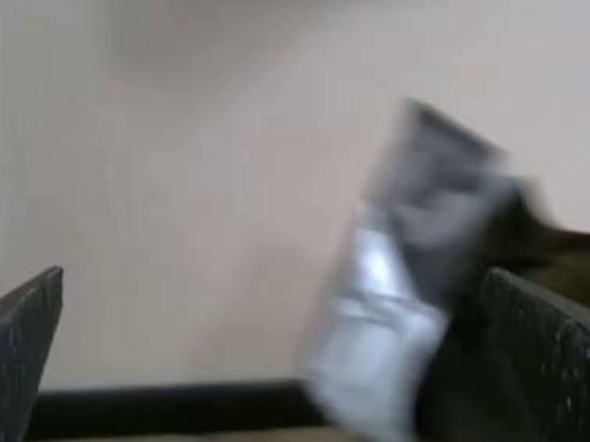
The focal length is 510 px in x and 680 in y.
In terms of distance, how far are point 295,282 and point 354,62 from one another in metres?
0.155

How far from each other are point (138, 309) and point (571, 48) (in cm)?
39.2

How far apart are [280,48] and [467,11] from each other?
14.2 cm

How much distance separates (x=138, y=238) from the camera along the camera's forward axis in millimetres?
414

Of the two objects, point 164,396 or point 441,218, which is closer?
point 441,218

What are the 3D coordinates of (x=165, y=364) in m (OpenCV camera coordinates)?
(-0.125, 0.105, 0.473)

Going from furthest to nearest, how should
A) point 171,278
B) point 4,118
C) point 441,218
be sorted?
point 171,278 → point 4,118 → point 441,218

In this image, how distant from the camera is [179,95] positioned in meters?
0.377

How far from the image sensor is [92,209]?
0.395m

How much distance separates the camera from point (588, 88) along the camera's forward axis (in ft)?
1.503

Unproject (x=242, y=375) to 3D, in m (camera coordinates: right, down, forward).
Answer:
(-0.053, 0.116, 0.498)

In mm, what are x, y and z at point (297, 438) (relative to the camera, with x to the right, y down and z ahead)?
(2, 172, 527)

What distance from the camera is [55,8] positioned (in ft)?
1.092

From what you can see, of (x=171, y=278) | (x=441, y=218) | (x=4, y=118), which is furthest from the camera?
(x=171, y=278)

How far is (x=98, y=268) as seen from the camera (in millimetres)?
417

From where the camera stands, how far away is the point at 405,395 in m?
0.249

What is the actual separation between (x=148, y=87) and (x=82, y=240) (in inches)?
4.51

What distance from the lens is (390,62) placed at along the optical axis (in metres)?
0.408

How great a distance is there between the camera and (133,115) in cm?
37.4

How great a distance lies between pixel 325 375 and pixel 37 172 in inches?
10.08

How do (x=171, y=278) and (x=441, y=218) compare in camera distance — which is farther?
(x=171, y=278)

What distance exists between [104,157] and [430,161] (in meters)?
0.243

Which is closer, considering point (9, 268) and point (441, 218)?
point (441, 218)
